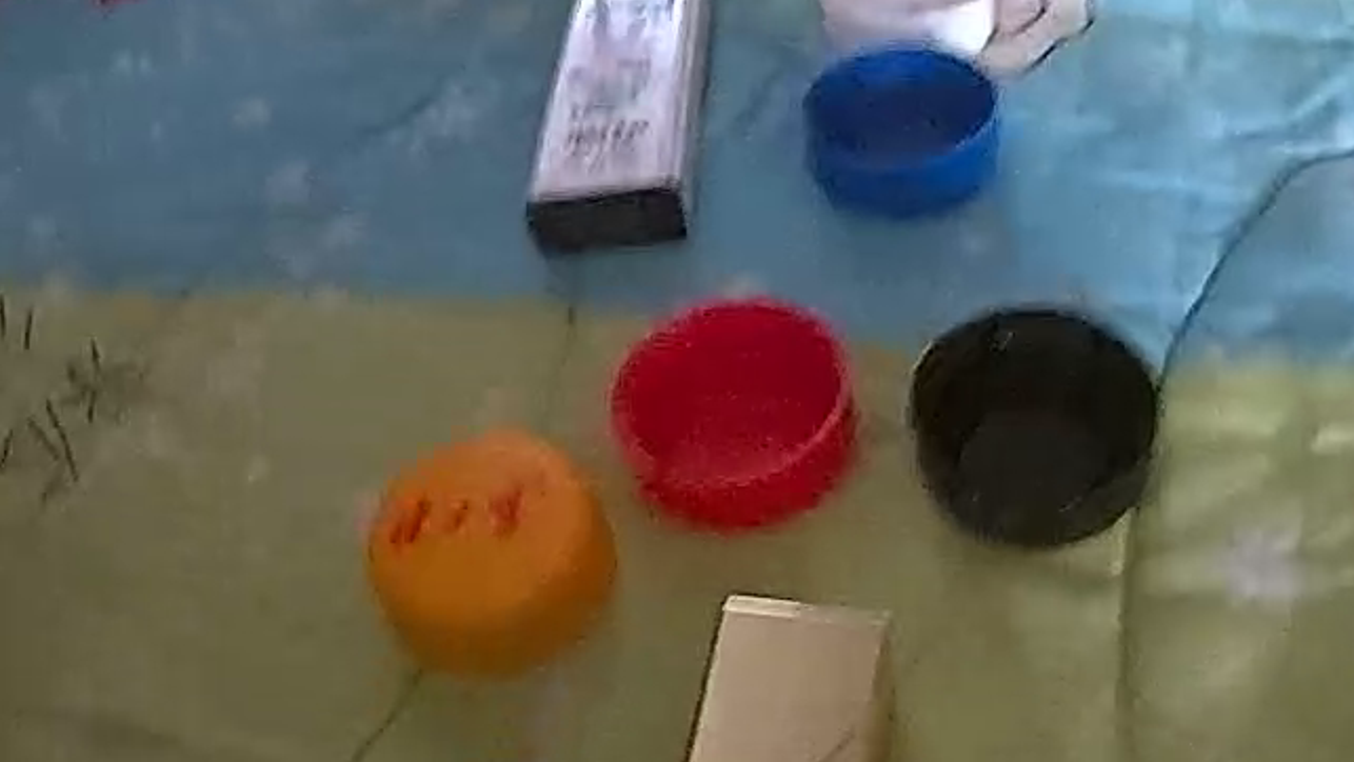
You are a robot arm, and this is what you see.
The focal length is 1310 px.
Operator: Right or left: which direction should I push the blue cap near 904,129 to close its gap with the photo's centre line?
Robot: left
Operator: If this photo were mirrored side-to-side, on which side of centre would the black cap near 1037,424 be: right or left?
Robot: left
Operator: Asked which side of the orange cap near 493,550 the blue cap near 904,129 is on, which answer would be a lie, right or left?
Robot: left
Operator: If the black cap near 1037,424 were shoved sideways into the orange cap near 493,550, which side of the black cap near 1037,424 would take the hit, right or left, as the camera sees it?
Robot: left
